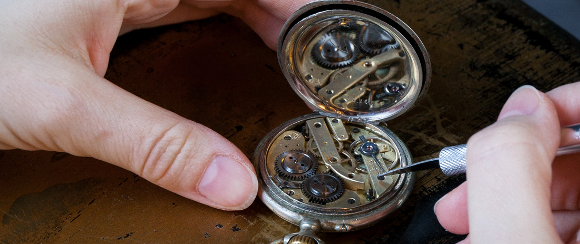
depth at the watch gear located at 296,164	19.2 cm
the watch gear located at 296,164 real-world length	1.2 cm
